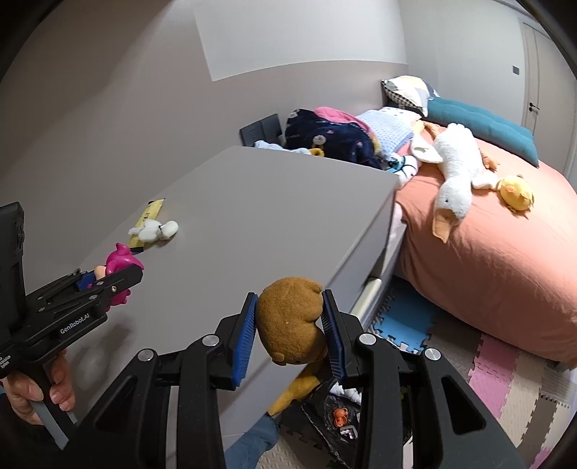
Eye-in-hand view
To get to the brown plush toy near column 289, row 306, what vertical direction in the photo does the white plush toy near column 153, row 232 need to move in? Answer: down
To be placed on the brown plush toy near column 289, row 306, does the white goose plush have to go down or up in the frame? Answer: down
Which direction, right or left, gets the white goose plush over to the white plush toy near column 153, row 232? Answer: left
Left or right: which way does the brown plush toy near column 289, row 306 travel to reach the white goose plush in this shot? Answer: right
If the gripper picked up the brown plush toy near column 289, row 306, would it bring it closer to the camera or farther from the camera to place it at the white plush toy near column 153, row 232? Answer: farther
